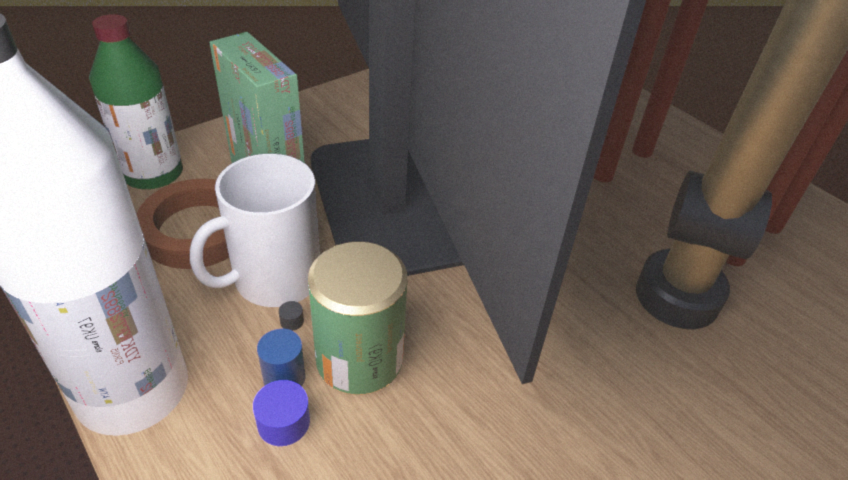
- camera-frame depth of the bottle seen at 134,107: 64.3 centimetres
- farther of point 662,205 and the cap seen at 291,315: Point 662,205
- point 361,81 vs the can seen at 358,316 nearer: The can seen at 358,316
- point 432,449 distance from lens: 51.1 centimetres
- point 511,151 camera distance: 40.5 centimetres
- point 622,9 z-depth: 27.2 centimetres
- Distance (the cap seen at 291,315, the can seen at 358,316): 12.9 centimetres
